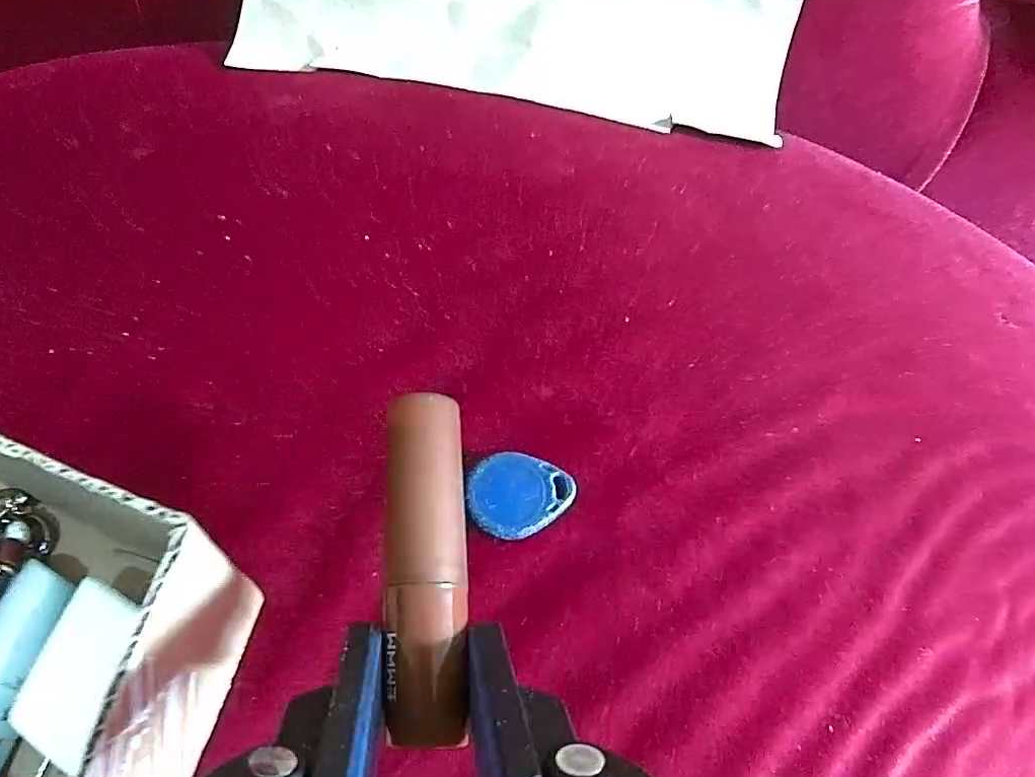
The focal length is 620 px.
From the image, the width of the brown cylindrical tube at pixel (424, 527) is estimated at 0.6 in.
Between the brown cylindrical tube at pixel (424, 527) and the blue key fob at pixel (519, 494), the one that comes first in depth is the brown cylindrical tube.
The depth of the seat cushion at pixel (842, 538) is 7.3 in.
